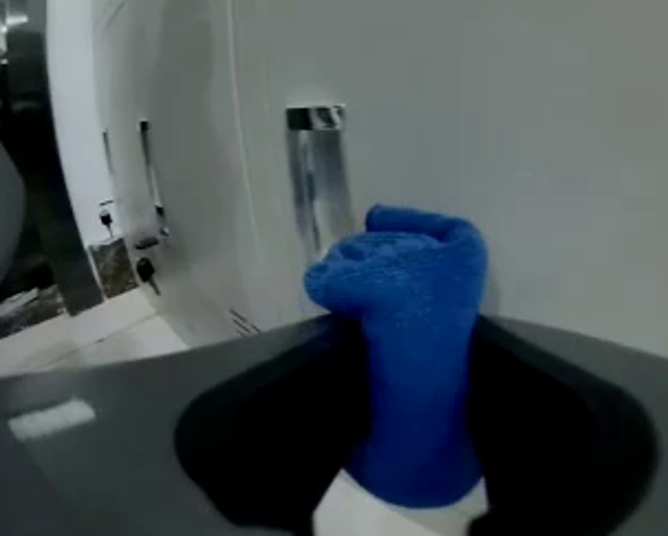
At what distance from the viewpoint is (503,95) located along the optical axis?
0.08m

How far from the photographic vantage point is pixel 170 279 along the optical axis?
0.46m

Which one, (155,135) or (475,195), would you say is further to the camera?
(155,135)

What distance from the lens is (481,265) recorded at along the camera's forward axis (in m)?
0.09

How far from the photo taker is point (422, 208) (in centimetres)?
12.2

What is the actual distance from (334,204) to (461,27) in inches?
3.80

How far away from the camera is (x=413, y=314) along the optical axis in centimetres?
9.1

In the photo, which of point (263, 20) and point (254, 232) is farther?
point (254, 232)

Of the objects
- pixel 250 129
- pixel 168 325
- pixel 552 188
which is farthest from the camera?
pixel 168 325

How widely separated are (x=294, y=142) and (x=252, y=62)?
0.178 feet

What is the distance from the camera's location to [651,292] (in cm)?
7.6

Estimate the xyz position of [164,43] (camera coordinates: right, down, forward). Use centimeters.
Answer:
(-15.9, -17.9, 24.0)

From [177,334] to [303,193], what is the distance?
508 mm

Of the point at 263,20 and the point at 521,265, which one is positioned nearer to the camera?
the point at 521,265

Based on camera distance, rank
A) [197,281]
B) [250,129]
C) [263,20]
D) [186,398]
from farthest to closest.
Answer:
[197,281], [250,129], [263,20], [186,398]

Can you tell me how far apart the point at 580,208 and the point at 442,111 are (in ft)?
0.18

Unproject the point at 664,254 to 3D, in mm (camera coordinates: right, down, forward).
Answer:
(92, 4, 69)

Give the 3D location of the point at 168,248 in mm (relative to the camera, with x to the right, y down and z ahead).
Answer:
(-204, -16, 415)

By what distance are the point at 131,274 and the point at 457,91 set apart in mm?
810

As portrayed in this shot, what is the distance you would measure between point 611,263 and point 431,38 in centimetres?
9.4

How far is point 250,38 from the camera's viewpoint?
15.3 centimetres

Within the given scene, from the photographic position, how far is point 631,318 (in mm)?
84

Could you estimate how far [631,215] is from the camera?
0.07 m
